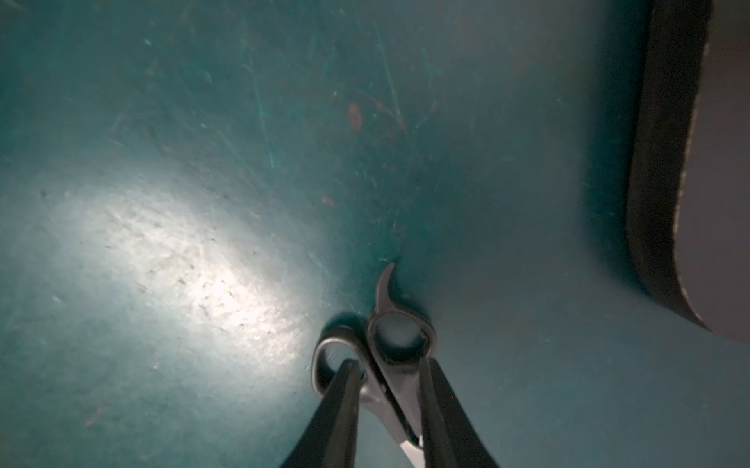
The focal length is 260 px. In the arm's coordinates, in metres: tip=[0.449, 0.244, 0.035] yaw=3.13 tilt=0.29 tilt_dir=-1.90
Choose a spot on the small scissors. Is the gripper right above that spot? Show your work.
Small scissors: at (389, 390)
Going straight down, the gripper lands at: (374, 354)
Offset right in the picture ≈ 0.006 m
Offset up in the picture ≈ -0.016 m
Picture right, in the arm's axes = (cos(yaw), sin(yaw)) = (cos(3.13), sin(3.13)) = (-1.000, 0.012)
Picture up, in the arm's axes = (-sin(yaw), cos(yaw)) = (-0.012, -1.000)
Move = offset right × picture right + offset up × picture up = 0.006 × (-1.000, 0.012) + (-0.016) × (-0.012, -1.000) = (-0.006, 0.016) m
Target = tip + move = (0.449, 0.244) + (-0.006, 0.016) = (0.443, 0.260) m
Length of the move = √((-0.006)² + 0.016²) = 0.017 m
Lined up (within 0.02 m)? 0.017 < 0.02, so yes
